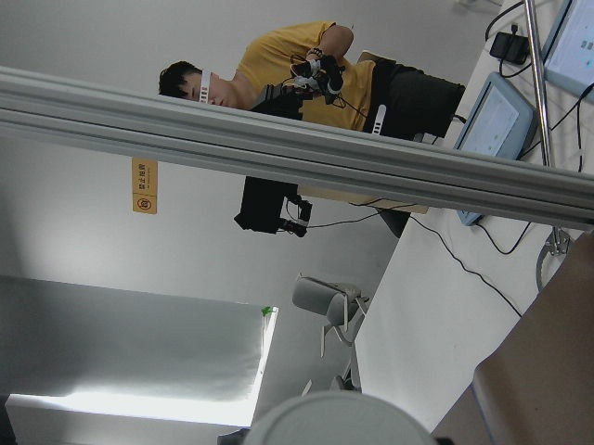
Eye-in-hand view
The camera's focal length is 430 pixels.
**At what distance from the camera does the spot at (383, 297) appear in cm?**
The spot at (383, 297) appears at a camera distance of 152 cm.

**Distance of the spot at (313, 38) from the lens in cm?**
The spot at (313, 38) lies at roughly 151 cm from the camera.

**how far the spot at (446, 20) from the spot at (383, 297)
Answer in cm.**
The distance separating the spot at (446, 20) and the spot at (383, 297) is roughly 151 cm.

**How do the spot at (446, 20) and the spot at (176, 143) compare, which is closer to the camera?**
Looking at the spot at (446, 20) and the spot at (176, 143), the camera sits closer to the spot at (176, 143).

